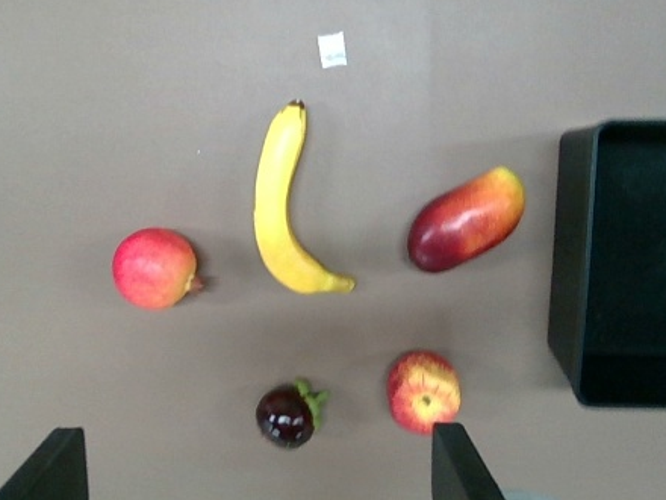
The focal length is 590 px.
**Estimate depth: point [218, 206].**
Depth: 58.2 cm.

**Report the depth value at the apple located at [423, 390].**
It's roughly 55.3 cm from the lens.

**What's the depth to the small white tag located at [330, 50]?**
The depth is 54.6 cm.

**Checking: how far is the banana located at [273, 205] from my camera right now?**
Roughly 55.1 cm.

